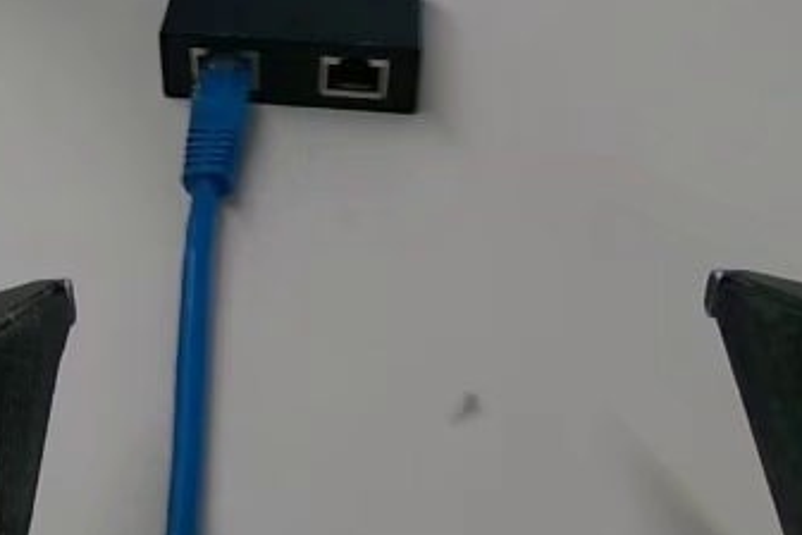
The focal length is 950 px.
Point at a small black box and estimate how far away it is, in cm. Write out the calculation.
Position in the image: (318, 5)
Endpoints: (169, 6), (422, 23)
Size in the image = sqrt((422 - 169)**2 + (23 - 6)**2) = 254 px
Real size ~ 5.3 cm
Depth = focal length * real size / size in the image = 950 * 5.3 / 254 = 19.8 cm
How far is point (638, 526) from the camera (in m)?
0.142
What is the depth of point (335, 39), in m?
0.194
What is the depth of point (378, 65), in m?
0.197
